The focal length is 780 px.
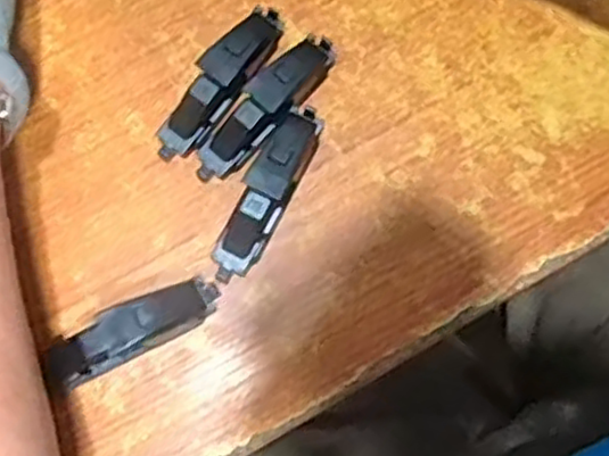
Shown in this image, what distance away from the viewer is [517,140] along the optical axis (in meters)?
0.347

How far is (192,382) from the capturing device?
0.327 meters

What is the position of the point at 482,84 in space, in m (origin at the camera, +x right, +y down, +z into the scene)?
(0.082, -0.066, 0.353)

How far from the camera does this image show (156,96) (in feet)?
1.155

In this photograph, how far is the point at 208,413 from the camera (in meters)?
0.325

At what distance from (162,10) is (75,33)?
0.041 meters

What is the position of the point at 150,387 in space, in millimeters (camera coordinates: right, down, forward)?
(-63, 65, 327)

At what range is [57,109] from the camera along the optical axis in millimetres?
350

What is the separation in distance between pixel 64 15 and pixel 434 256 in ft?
0.668

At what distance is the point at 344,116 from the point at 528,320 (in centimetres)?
23.5

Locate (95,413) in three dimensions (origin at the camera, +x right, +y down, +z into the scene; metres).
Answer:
(-0.086, 0.075, 0.326)

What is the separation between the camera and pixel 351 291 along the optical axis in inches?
13.16

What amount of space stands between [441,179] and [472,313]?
2.35 inches

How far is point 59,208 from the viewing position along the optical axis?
34.1cm

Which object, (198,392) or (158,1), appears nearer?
(198,392)

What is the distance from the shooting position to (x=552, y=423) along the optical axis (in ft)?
1.430

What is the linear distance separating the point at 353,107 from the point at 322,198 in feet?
0.148

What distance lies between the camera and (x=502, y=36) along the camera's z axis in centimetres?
35.7

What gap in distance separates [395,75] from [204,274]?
125 millimetres
